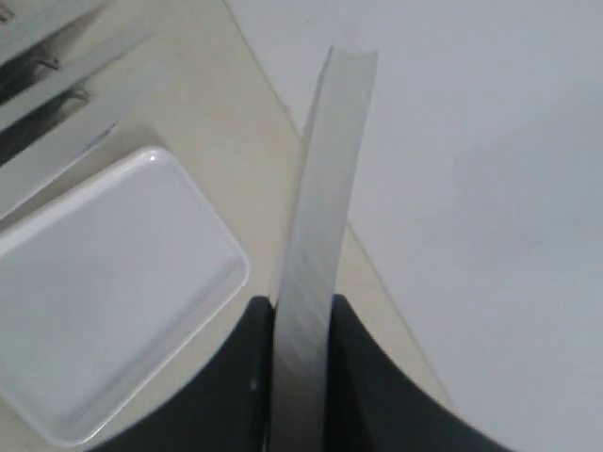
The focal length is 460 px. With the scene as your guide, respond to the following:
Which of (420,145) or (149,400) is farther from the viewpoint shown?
(420,145)

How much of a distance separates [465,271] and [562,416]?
0.755 feet

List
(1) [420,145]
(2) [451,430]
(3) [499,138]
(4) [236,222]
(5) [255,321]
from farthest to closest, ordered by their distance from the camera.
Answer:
(4) [236,222] > (1) [420,145] > (3) [499,138] > (5) [255,321] > (2) [451,430]

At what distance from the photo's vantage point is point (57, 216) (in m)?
0.436

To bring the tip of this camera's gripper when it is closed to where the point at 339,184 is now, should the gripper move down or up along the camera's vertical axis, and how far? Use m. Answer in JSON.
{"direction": "up", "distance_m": 0.037}

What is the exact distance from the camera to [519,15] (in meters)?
0.381

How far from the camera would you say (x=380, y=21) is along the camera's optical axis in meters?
0.469

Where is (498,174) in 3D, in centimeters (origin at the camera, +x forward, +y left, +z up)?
(46.9, -20.0, 3.3)

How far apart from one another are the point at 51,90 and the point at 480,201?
415mm

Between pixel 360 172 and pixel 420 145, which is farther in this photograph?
pixel 360 172

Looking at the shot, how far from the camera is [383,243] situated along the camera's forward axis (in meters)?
0.648

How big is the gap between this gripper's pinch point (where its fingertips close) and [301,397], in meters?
0.029

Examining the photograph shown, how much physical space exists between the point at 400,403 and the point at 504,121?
0.418 metres

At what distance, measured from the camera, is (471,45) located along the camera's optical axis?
420 millimetres

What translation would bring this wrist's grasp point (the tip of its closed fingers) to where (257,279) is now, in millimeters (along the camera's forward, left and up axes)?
(445, 51, -56)

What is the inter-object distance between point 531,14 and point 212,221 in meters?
0.370

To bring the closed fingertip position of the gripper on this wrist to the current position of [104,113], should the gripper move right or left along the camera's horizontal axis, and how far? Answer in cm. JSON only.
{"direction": "left", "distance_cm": 11.5}

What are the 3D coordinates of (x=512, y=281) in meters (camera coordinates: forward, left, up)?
(0.531, -0.241, -0.084)

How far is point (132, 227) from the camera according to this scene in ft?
1.570

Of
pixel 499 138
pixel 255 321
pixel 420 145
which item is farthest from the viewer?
pixel 420 145

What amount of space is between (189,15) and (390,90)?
268 mm

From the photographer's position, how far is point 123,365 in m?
0.452

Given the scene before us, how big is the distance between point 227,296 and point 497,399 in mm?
428

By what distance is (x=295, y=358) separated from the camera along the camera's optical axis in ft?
0.305

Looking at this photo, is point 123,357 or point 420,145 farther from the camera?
point 420,145

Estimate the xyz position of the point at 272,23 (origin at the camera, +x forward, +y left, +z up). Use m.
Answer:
(0.569, 0.033, 0.225)

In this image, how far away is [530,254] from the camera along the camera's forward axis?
19.49 inches
